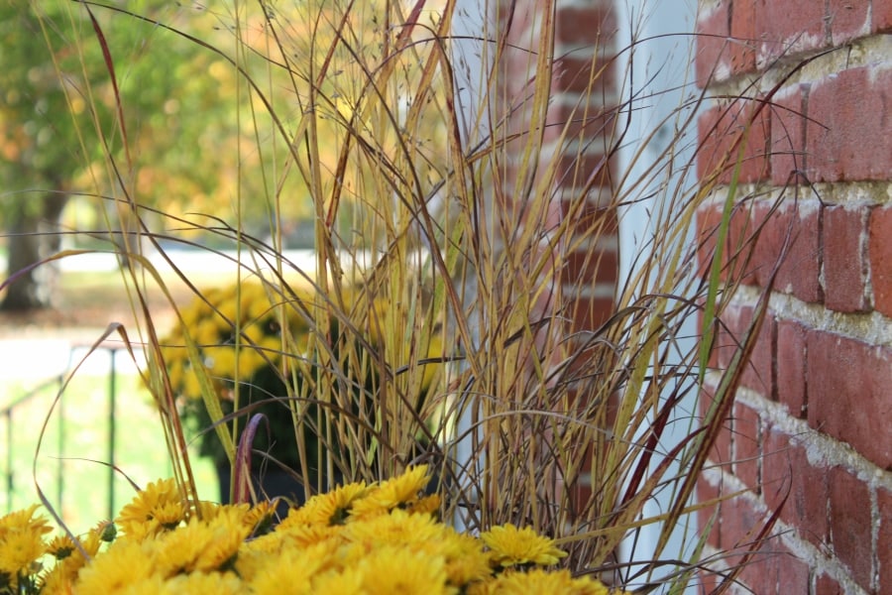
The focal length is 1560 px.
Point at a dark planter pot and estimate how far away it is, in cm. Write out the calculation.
Location: (267, 486)
Endpoints: (217, 477), (304, 492)
Size in the image = √((304 - 217)² + (492 - 477)²) = 88 px
Actual size ≈ 13.5 cm
Distance from the camera = focal length × actual size / size in the image = 1560 × 13.5 / 88 = 239.3 cm
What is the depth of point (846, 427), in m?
1.20
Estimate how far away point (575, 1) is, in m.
1.86
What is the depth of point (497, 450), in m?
1.17
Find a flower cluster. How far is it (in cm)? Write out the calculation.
Location: (264, 363)
Endpoints: (167, 371), (440, 351)
Size in the image = √((440 - 167)² + (371 - 351)²) = 274 px
Actual size ≈ 43.1 cm
Distance from the camera = focal length × actual size / size in the image = 1560 × 43.1 / 274 = 245.4 cm
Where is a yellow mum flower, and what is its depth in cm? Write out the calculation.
Location: (395, 530)
Endpoints: (343, 532), (445, 529)
Size in the image = √((445 - 343)² + (532 - 529)²) = 102 px
Actual size ≈ 6.9 cm
Distance from the camera = focal length × actual size / size in the image = 1560 × 6.9 / 102 = 105.5 cm
